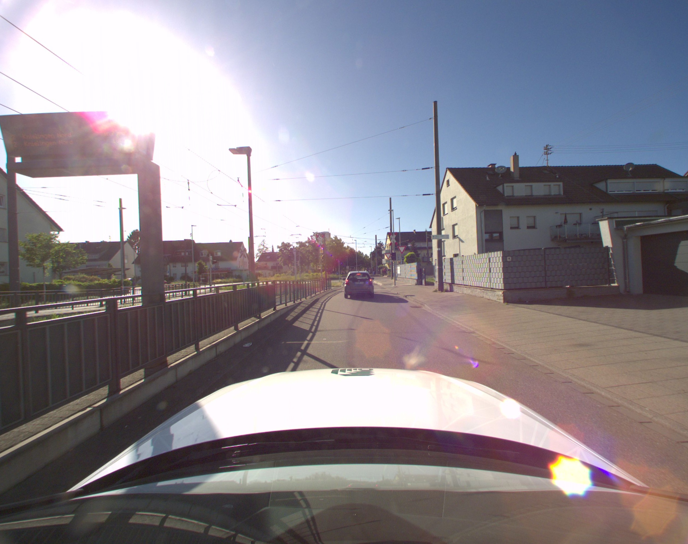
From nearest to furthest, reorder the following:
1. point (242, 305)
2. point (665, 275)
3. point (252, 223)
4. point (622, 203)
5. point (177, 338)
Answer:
point (177, 338), point (242, 305), point (252, 223), point (665, 275), point (622, 203)

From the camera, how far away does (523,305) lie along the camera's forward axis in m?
8.66

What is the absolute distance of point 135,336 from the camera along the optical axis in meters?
2.97

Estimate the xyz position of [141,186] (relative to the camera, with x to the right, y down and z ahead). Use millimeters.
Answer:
(-2666, -1059, 3308)

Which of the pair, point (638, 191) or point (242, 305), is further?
point (638, 191)

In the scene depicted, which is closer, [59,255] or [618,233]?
[618,233]

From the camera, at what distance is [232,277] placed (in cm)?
5903

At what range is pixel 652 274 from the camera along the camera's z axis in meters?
9.16

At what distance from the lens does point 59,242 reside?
57.2 feet

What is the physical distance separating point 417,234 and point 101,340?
73174mm

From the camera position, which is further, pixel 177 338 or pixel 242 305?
pixel 242 305

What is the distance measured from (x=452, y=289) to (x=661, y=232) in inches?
303

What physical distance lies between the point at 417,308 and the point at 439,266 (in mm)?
5563

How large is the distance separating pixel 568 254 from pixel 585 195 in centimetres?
1909

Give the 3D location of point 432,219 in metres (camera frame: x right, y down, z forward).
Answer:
(10.11, -6.08, 31.13)

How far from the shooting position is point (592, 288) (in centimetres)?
964

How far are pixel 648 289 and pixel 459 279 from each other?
259 inches

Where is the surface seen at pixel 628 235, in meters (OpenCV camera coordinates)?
(10.40, -1.30, 9.56)

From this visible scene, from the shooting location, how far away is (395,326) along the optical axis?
7.04 metres

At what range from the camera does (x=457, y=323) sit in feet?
24.1

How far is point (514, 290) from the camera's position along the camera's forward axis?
9.47m

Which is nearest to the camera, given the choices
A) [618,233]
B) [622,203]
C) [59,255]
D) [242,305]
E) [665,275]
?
[242,305]

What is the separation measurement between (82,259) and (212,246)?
26.3 metres
